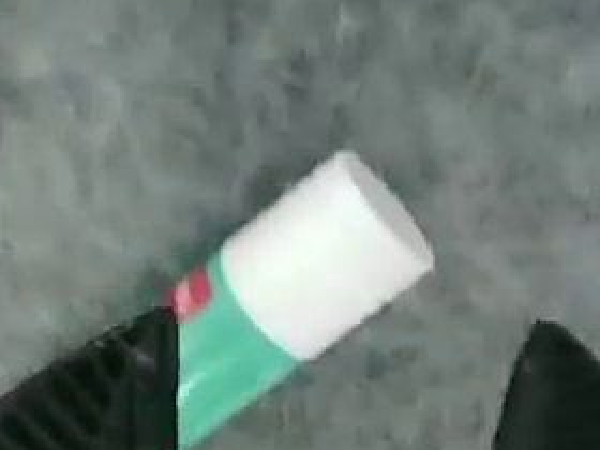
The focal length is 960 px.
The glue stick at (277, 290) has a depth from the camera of 5.0in.
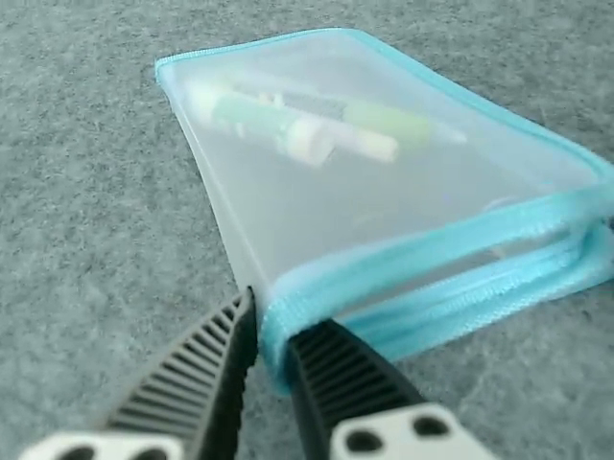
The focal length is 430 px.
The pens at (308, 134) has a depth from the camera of 8.7in.
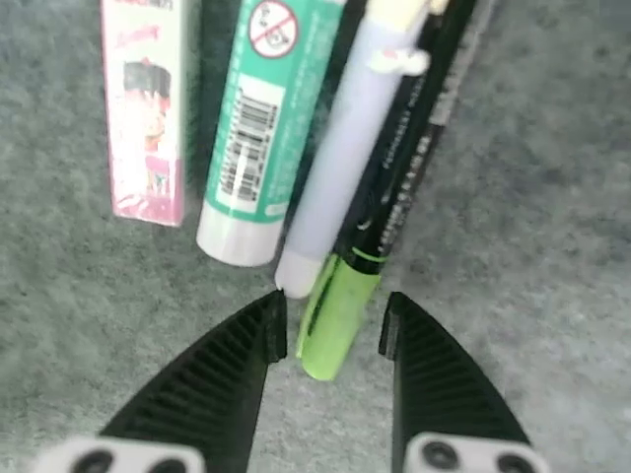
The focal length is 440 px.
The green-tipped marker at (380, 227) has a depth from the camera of 4.6in.
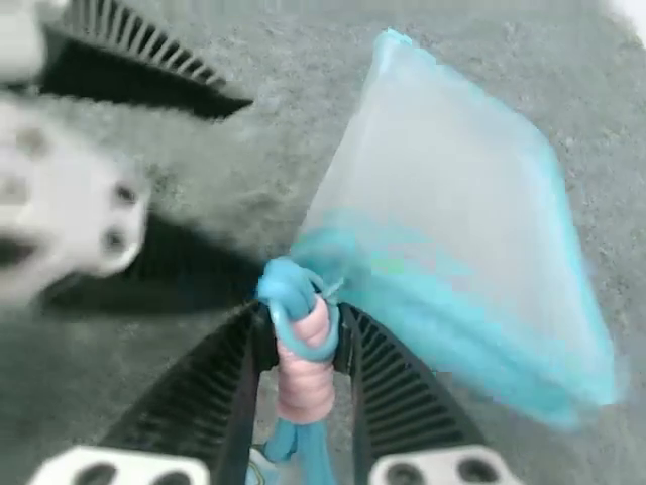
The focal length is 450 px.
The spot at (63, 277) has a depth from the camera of 3.5in.
